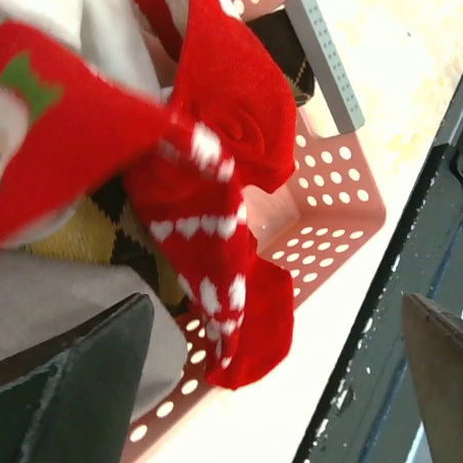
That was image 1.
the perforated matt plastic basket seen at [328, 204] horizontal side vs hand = Right.
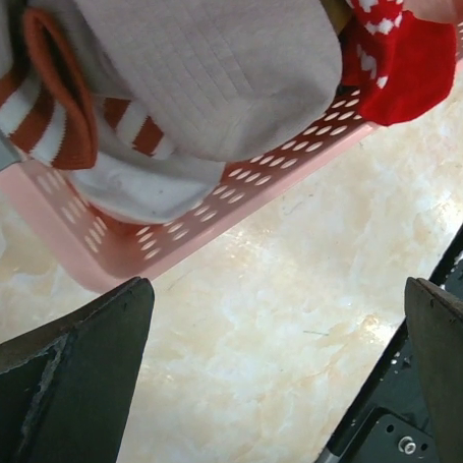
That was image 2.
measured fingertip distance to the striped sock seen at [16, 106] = 136mm.
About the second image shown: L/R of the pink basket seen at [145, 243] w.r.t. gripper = Left.
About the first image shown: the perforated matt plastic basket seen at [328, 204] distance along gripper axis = 131mm.
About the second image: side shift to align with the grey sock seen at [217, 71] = 24mm left.
